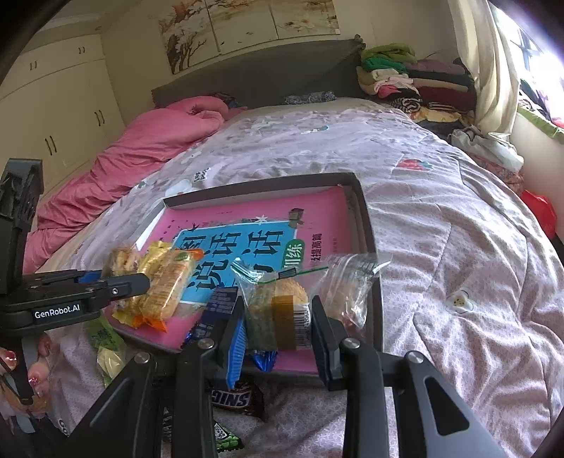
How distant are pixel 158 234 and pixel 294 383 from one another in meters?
0.283

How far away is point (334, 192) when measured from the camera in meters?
0.255

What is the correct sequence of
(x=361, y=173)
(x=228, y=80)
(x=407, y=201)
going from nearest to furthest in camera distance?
(x=407, y=201) → (x=361, y=173) → (x=228, y=80)

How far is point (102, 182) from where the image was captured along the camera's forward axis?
0.522 meters

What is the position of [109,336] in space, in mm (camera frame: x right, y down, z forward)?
(-166, 88, 148)

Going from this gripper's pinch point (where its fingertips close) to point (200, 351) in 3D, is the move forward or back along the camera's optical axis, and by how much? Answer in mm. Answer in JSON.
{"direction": "back", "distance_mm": 57}

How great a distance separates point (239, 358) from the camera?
8.5 centimetres

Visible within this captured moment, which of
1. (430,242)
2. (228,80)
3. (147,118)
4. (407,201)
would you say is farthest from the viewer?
(228,80)

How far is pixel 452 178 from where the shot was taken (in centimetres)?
25.7

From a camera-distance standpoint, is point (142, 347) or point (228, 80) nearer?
point (142, 347)

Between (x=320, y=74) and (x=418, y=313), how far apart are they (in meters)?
2.009

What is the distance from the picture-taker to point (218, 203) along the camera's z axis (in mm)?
311

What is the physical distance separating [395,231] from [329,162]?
221 millimetres

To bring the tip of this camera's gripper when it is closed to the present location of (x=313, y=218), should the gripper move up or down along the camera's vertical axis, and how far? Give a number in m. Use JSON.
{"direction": "up", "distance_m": 0.068}

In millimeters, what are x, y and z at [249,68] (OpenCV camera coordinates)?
(-279, -1641, 1475)

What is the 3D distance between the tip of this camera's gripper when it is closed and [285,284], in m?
0.032

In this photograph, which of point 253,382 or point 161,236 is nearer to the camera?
point 253,382

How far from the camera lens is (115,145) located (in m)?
0.547

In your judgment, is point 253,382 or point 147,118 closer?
point 253,382

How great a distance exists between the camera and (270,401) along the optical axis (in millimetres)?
121

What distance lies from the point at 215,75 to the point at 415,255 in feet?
7.498

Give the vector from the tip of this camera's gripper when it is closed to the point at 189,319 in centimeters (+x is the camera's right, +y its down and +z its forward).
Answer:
(-8.2, 3.0, 4.6)

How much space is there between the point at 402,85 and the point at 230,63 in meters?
1.534

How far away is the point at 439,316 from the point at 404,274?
51 mm

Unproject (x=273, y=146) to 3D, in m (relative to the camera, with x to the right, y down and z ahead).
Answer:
(-0.016, -0.257, 0.516)

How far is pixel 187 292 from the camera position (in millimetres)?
200

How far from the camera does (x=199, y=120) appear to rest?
0.752 meters
